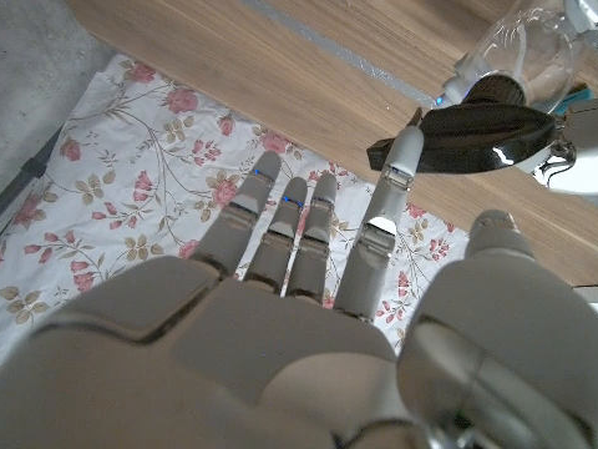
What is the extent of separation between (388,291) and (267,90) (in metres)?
0.457

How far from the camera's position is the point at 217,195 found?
23.51 inches

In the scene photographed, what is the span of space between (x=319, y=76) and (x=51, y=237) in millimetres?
507

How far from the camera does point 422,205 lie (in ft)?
2.103

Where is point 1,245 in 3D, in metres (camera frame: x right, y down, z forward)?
(-0.467, 0.032, 0.499)

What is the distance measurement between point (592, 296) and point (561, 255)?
0.623ft

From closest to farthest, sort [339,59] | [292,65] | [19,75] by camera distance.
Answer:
1. [339,59]
2. [292,65]
3. [19,75]

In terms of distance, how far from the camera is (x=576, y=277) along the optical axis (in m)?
0.639

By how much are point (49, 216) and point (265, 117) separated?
1.331ft

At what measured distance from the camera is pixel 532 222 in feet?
1.742

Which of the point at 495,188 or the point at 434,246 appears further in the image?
the point at 434,246

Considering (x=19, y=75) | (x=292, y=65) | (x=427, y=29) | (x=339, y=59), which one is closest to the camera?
(x=427, y=29)

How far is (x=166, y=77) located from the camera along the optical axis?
2.018 ft

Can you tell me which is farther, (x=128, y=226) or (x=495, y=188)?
(x=128, y=226)

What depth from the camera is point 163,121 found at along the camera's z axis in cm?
59.9

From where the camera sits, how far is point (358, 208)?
2.087 feet

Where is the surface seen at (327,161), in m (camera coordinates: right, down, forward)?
(0.069, -0.135, 0.646)

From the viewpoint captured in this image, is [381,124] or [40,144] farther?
[40,144]

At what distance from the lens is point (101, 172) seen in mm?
550

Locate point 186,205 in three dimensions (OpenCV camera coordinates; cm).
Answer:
(-21.9, -3.4, 58.0)

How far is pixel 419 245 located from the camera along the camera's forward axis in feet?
2.116

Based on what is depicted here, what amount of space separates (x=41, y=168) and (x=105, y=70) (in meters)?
0.209

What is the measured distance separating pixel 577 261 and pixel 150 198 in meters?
0.944
